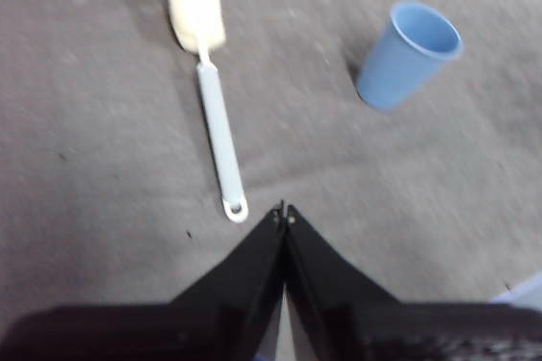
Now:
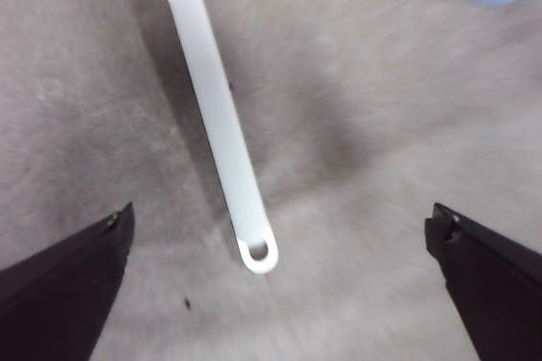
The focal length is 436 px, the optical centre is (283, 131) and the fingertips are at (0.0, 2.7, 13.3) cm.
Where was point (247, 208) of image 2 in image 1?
[232, 184]
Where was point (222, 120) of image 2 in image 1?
[223, 136]
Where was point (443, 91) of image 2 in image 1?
[346, 146]
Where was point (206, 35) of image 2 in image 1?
[218, 91]
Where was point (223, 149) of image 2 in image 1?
[221, 151]
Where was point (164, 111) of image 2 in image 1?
[185, 131]
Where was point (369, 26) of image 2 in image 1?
[307, 107]
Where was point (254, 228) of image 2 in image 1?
[235, 195]
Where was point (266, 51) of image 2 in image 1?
[247, 110]
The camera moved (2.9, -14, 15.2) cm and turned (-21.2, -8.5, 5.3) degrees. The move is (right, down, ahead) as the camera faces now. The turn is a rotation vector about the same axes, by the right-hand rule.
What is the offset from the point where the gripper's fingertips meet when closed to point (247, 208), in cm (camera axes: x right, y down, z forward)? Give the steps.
Same point in image 1: (232, 184)
Lens distortion: small
Corrected for the turn = (232, 184) rotated by (21.2, 8.5, -5.3) degrees = (295, 22)
Shift in y = 22 - 208 = -186 px
Pixels from centre = 22 - 131 = -109 px
Depth = (focal length × move down - pixels from centre × move ahead) / shift = (436 × (-14) - (-109) × 15.2) / (-186) = (-6104 - (-1656.8)) / (-186) = -4447.2 / (-186) = 23.9 cm
Right of the camera = (x - centre x) × depth / focal length = (247 - 283) × 23.9 / 436 = -2.0 cm
Down from the camera = (y - centre y) × depth / focal length = (208 - 131) × 23.9 / 436 = 4.2 cm
From the fingertips = (right, down, depth) - fingertips = (-2.0, 4.2, 23.9) - (0.0, 2.7, 13.3) = (-2.0, 1.5, 10.6) cm
Between the fingers? no
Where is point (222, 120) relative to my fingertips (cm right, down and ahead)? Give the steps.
Same point in image 1: (223, 136)
Lens distortion: small
Corrected for the turn = (223, 136) rotated by (21.2, 8.5, -5.3) degrees = (280, -29)
Shift in y = -29 - 120 = -149 px
Pixels from centre = -29 - 131 = -160 px
Depth = (focal length × move down - pixels from centre × move ahead) / shift = (436 × (-14) - (-160) × 15.2) / (-149) = (-6104 - (-2432)) / (-149) = -3672 / (-149) = 24.6 cm
Right of the camera = (x - centre x) × depth / focal length = (222 - 283) × 24.6 / 436 = -3.4 cm
Down from the camera = (y - centre y) × depth / focal length = (120 - 131) × 24.6 / 436 = -0.6 cm
From the fingertips = (right, down, depth) - fingertips = (-3.4, -0.6, 24.6) - (0.0, 2.7, 13.3) = (-3.4, -3.3, 11.3) cm
Between the fingers? no
